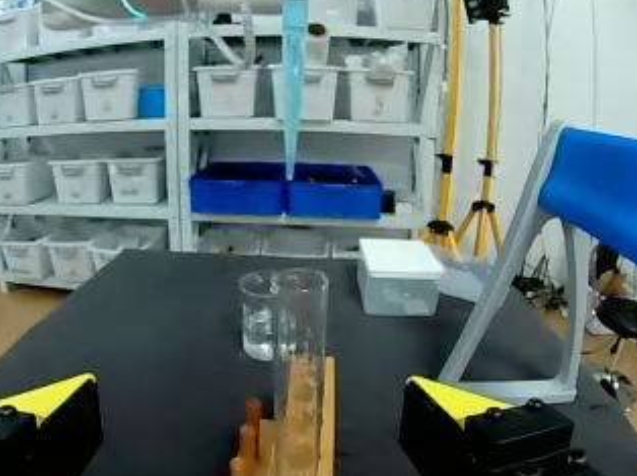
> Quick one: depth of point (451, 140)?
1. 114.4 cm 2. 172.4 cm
2
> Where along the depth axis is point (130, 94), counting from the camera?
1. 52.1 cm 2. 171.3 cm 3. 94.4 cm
2
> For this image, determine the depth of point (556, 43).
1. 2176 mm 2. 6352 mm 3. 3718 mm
1
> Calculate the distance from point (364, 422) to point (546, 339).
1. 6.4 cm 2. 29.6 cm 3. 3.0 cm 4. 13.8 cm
2
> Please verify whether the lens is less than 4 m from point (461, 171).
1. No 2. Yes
2
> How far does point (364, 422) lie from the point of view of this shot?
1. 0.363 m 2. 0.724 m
1
